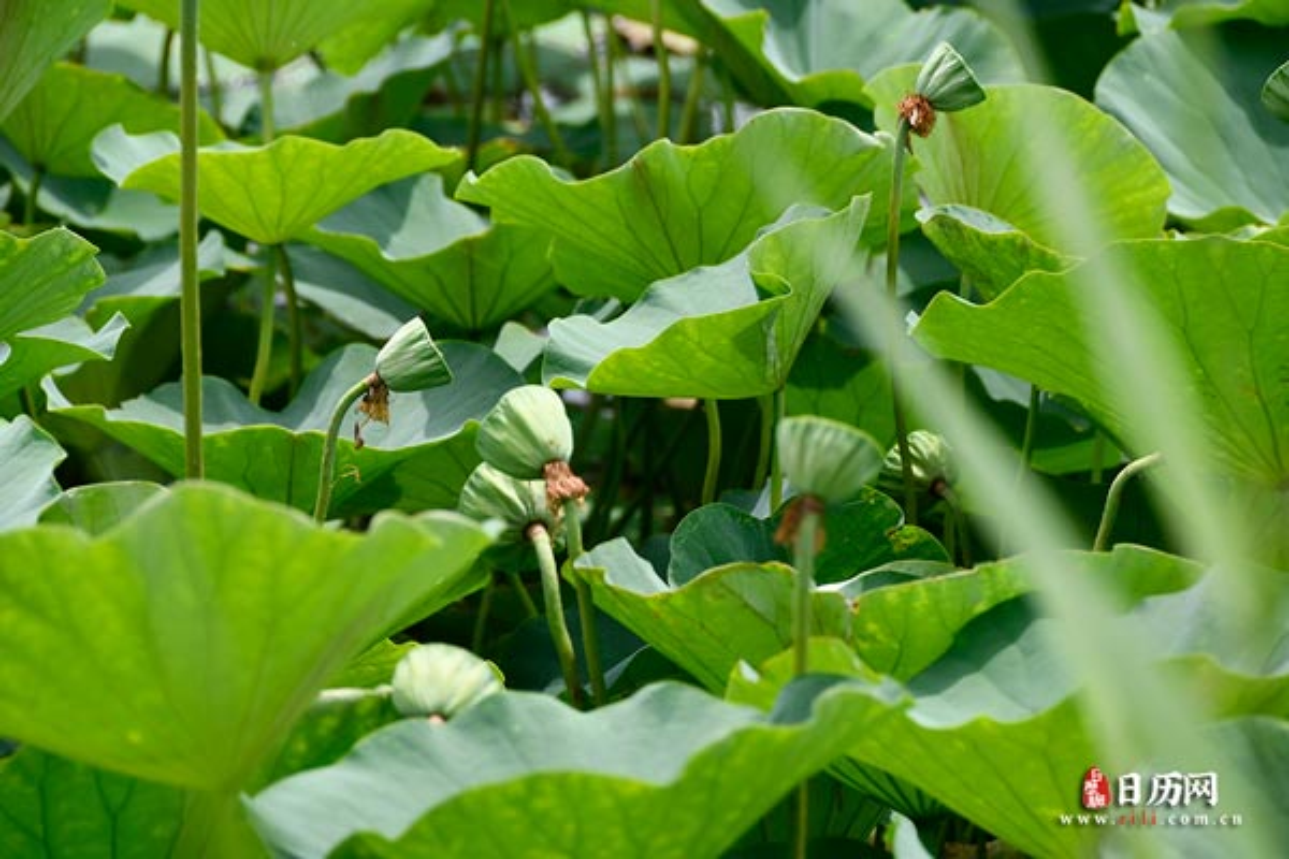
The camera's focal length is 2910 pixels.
closest to lens, the large green lotus leaf located at (297, 432) or the lotus seed pod located at (443, 681): lotus seed pod
the thin green stem located at (894, 327) range from camera (feet): 8.0
the spot at pixel (39, 628) z-depth (feet): 6.2
the spot at pixel (303, 220) range from camera (feet): 9.7
the spot at pixel (147, 613) distance to camera (feet): 6.2
the spot at pixel (1002, 651) distance from viewpoint (feet): 6.9
straight-line distance the large green lotus leaf located at (297, 432) to the thin green stem located at (894, 327) (feet): 1.8
